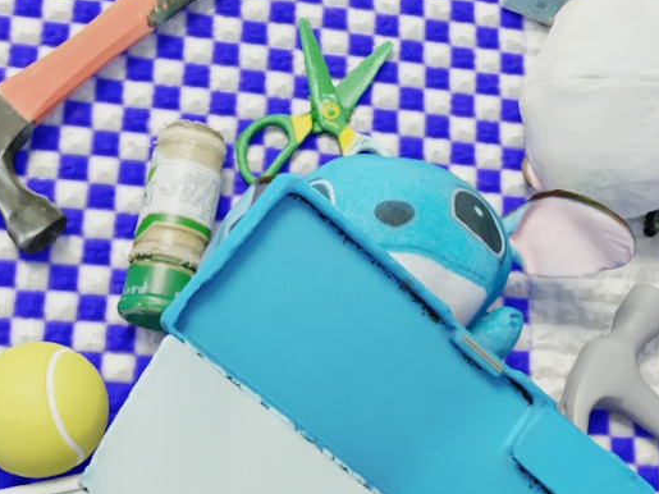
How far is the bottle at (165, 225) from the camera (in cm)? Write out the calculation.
Opposite edges: (197, 122), (152, 329)
True size ≈ 11.2 cm
Size in the image = sqrt((197 - 152)^2 + (329 - 122)^2) = 212 px
Focal length ≈ 1170 px
Depth = focal length * true size / size in the image = 1170 * 11.2 / 212 = 61.8 cm
